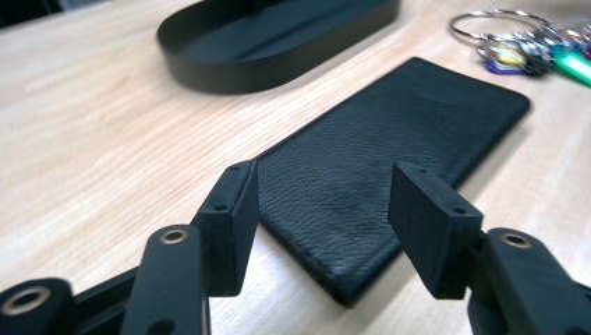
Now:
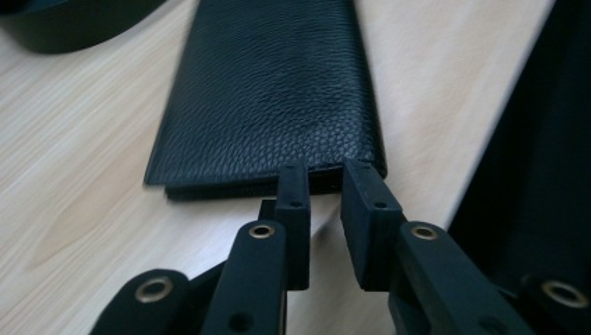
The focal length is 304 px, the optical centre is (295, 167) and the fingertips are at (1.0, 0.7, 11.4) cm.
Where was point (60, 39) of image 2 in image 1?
[211, 84]
